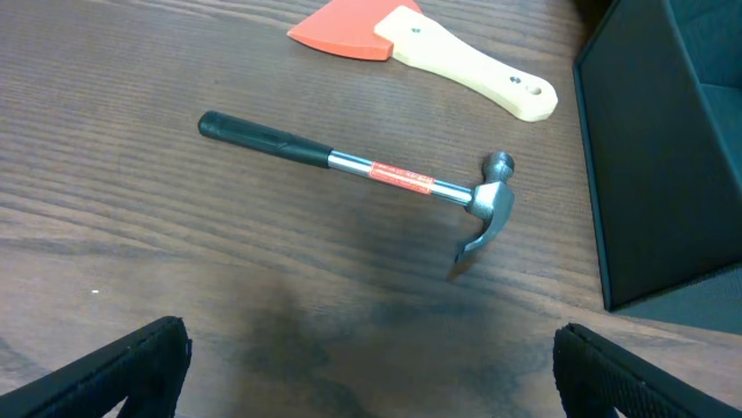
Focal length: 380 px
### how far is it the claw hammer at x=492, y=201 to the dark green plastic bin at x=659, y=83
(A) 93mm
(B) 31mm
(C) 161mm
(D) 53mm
A

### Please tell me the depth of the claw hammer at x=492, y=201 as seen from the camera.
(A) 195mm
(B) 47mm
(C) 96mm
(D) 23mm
A

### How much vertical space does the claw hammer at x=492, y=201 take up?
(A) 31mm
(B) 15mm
B

